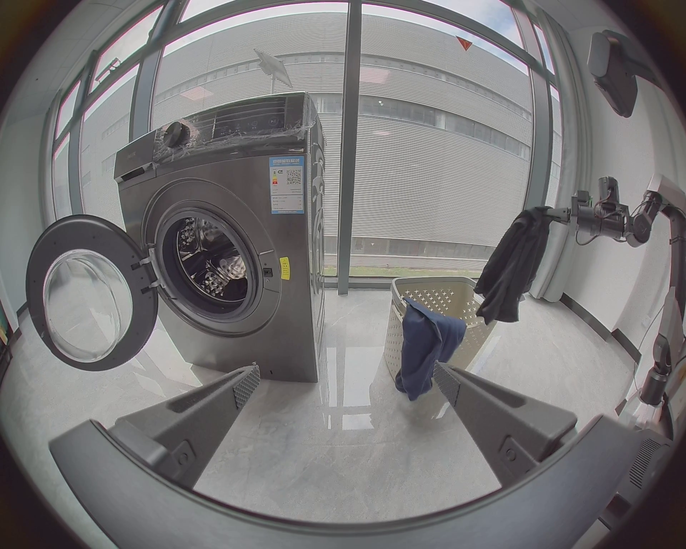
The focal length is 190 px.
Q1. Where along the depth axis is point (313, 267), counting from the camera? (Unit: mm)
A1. 440mm

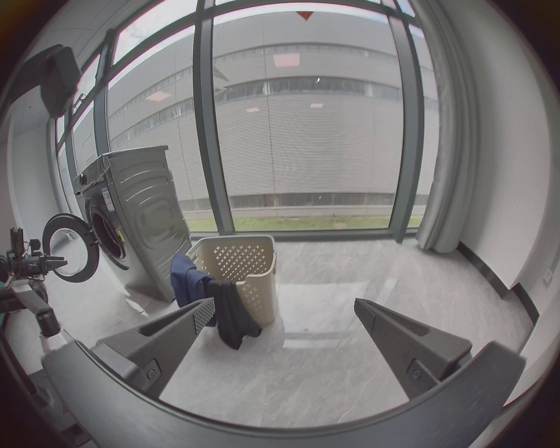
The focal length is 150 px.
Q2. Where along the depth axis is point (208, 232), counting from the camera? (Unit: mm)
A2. 1384mm

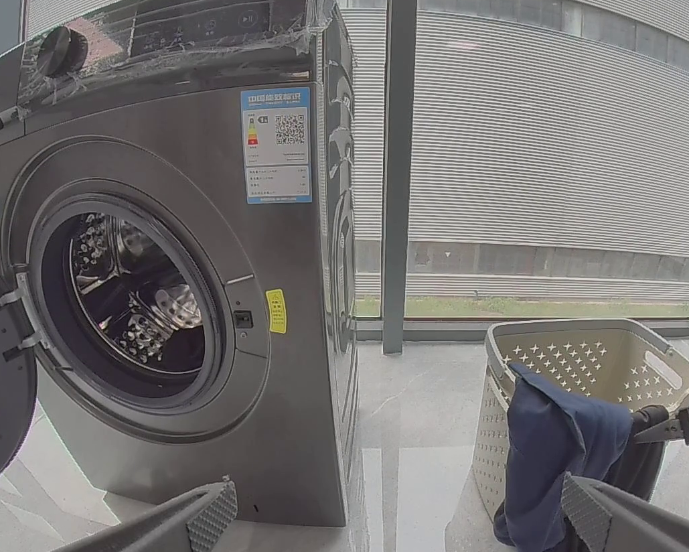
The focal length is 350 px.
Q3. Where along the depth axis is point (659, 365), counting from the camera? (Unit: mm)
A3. 501mm

